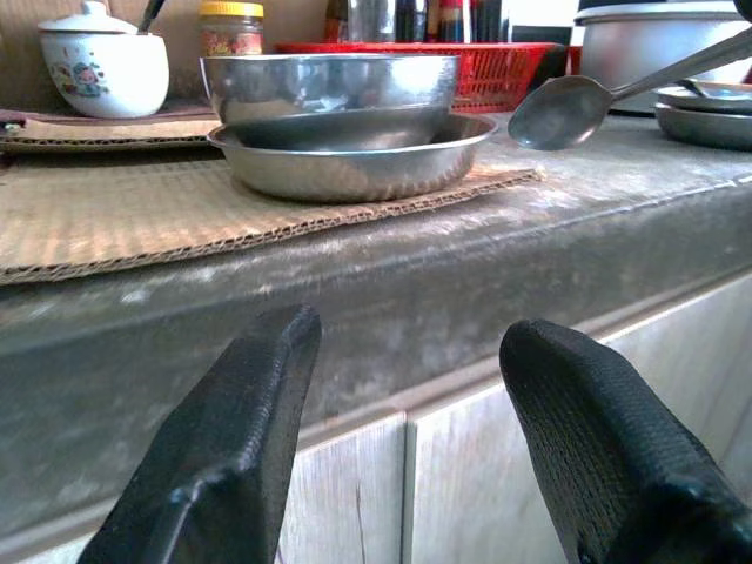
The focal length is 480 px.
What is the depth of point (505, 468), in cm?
31.8
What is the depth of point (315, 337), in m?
0.098
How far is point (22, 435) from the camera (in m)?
0.156
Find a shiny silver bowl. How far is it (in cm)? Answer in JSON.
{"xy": [311, 175], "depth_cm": 22.3}
